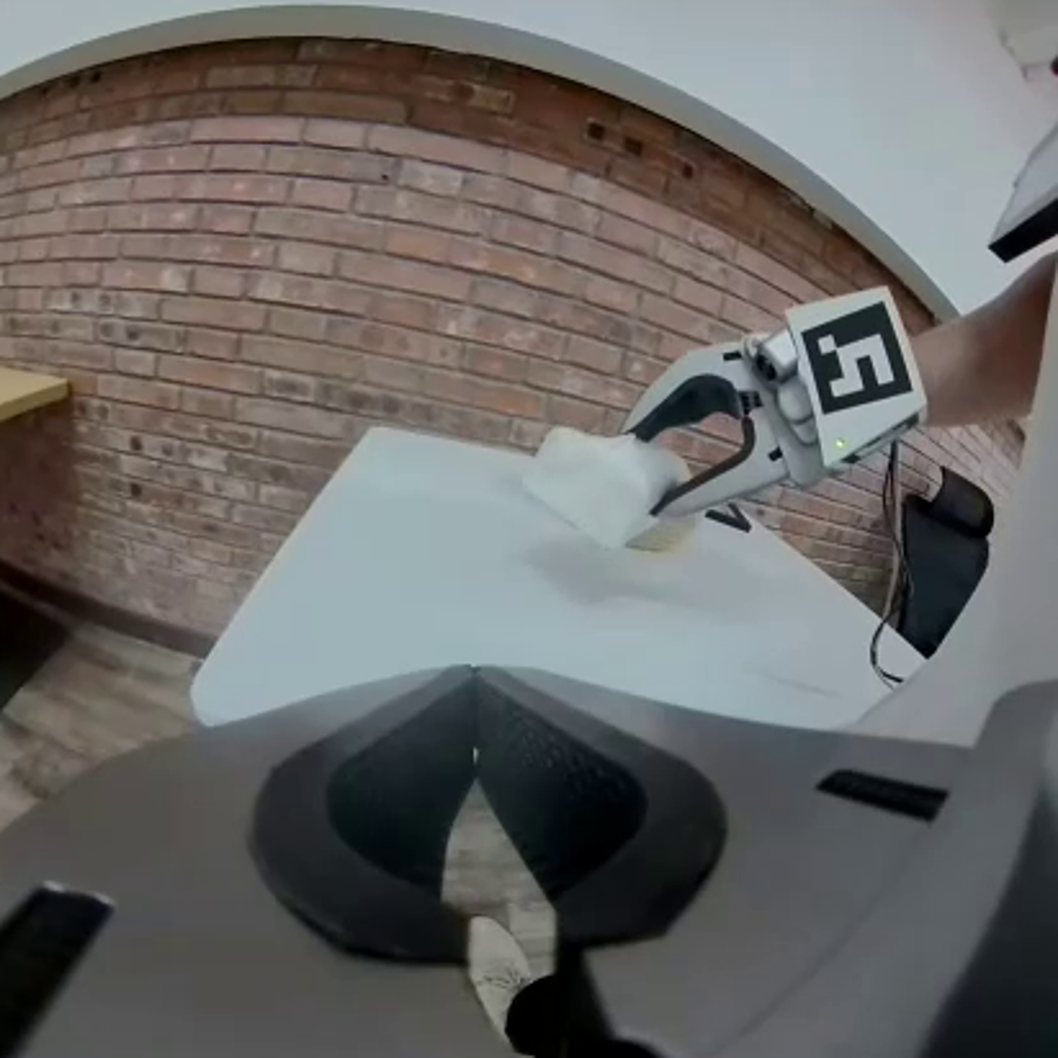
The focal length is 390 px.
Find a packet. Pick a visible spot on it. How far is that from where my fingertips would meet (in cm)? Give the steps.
Where the fingertips would meet: pixel (506, 658), depth ~ 11.0 cm
Packet: pixel (598, 487), depth ~ 26.6 cm
Ahead = object depth - fingertip depth = 26.6 - 11.0 = 15.6 cm
Right of the fingertips ~ 7.5 cm
Down from the fingertips ~ -4.8 cm
Distance = sqrt(ahead**2 + right**2 + down**2) = sqrt(15.6**2 + 7.5**2 + (-4.8)**2) = 18.0 cm
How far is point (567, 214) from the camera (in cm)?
61.1
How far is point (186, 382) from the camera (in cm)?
66.4
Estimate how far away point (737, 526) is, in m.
0.652
